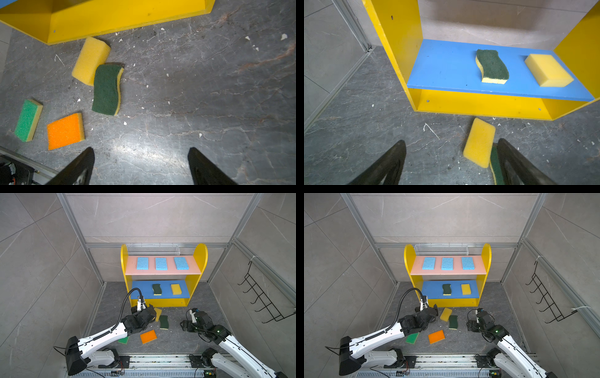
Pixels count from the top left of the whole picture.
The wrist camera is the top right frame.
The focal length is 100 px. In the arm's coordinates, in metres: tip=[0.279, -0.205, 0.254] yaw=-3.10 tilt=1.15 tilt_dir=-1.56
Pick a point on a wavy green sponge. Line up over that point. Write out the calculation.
Wavy green sponge: pixel (492, 65)
Spot straight below the gripper: (443, 168)
Gap right in the image ≈ 0.121 m
Gap up in the image ≈ 0.203 m
Image right, in the arm's axes = (cos(yaw), sin(yaw)) = (cos(-3.10), sin(-3.10)) = (-0.999, -0.042)
Image up, in the arm's axes = (-sin(yaw), cos(yaw)) = (0.042, -0.999)
Move = gap right × image right + gap up × image up = 0.121 × (-0.999, -0.042) + 0.203 × (0.042, -0.999) = (-0.112, -0.208) m
Target = tip + move = (0.279, -0.205) + (-0.112, -0.208) = (0.167, -0.413) m
Distance to move = √((-0.112)² + (-0.208)²) = 0.236 m
Already lined up (within 0.02 m)? 0.236 ≥ 0.02, so no
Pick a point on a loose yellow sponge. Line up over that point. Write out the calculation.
Loose yellow sponge: pixel (479, 142)
Spot straight below the gripper: (443, 168)
Gap right in the image ≈ 0.101 m
Gap up in the image ≈ 0.055 m
Image right, in the arm's axes = (cos(yaw), sin(yaw)) = (cos(-3.10), sin(-3.10)) = (-0.999, -0.042)
Image up, in the arm's axes = (-sin(yaw), cos(yaw)) = (0.042, -0.999)
Move = gap right × image right + gap up × image up = 0.101 × (-0.999, -0.042) + 0.055 × (0.042, -0.999) = (-0.099, -0.059) m
Target = tip + move = (0.279, -0.205) + (-0.099, -0.059) = (0.180, -0.264) m
Distance to move = √((-0.099)² + (-0.059)²) = 0.115 m
Already lined up (within 0.02 m)? 0.115 ≥ 0.02, so no
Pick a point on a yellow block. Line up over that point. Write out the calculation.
Yellow block: pixel (548, 70)
Spot straight below the gripper: (443, 168)
Gap right in the image ≈ 0.270 m
Gap up in the image ≈ 0.190 m
Image right, in the arm's axes = (cos(yaw), sin(yaw)) = (cos(-3.10), sin(-3.10)) = (-0.999, -0.042)
Image up, in the arm's axes = (-sin(yaw), cos(yaw)) = (0.042, -0.999)
Move = gap right × image right + gap up × image up = 0.270 × (-0.999, -0.042) + 0.190 × (0.042, -0.999) = (-0.262, -0.201) m
Target = tip + move = (0.279, -0.205) + (-0.262, -0.201) = (0.017, -0.406) m
Distance to move = √((-0.262)² + (-0.201)²) = 0.330 m
Already lined up (within 0.02 m)? 0.330 ≥ 0.02, so no
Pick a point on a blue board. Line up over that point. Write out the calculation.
Blue board: pixel (448, 69)
Spot straight below the gripper: (443, 168)
Gap right in the image ≈ 0.001 m
Gap up in the image ≈ 0.207 m
Image right, in the arm's axes = (cos(yaw), sin(yaw)) = (cos(-3.10), sin(-3.10)) = (-0.999, -0.042)
Image up, in the arm's axes = (-sin(yaw), cos(yaw)) = (0.042, -0.999)
Move = gap right × image right + gap up × image up = 0.001 × (-0.999, -0.042) + 0.207 × (0.042, -0.999) = (0.008, -0.207) m
Target = tip + move = (0.279, -0.205) + (0.008, -0.207) = (0.287, -0.412) m
Distance to move = √(0.008² + (-0.207)²) = 0.207 m
Already lined up (within 0.02 m)? 0.207 ≥ 0.02, so no
